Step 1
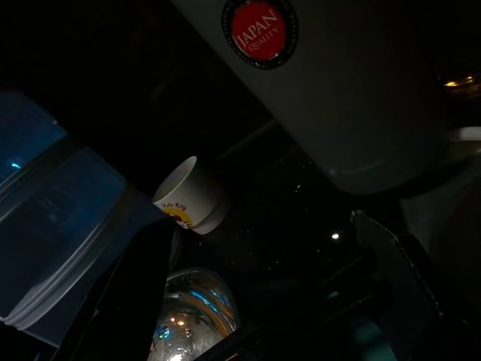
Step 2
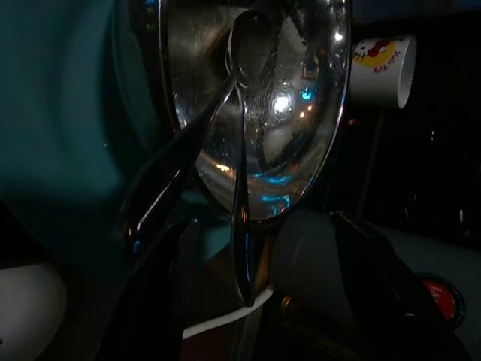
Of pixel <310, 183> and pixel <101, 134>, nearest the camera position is pixel <101, 134>.
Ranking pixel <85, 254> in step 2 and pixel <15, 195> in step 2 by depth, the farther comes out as pixel <85, 254> in step 2.
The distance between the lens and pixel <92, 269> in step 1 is 38.8 cm.
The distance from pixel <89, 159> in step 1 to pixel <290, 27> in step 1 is 34.9 cm.
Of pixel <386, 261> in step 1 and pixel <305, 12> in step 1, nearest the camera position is pixel <386, 261> in step 1.
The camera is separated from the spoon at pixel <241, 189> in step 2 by 13.0 cm.
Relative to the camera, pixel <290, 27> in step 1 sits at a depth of 17.3 cm.
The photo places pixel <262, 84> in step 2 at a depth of 18.0 cm.
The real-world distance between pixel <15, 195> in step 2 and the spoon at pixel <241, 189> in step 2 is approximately 8.3 cm.
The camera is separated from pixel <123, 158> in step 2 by 15.1 cm.
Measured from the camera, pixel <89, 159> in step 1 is 42.5 cm away.
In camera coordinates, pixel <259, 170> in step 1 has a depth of 43.1 cm.
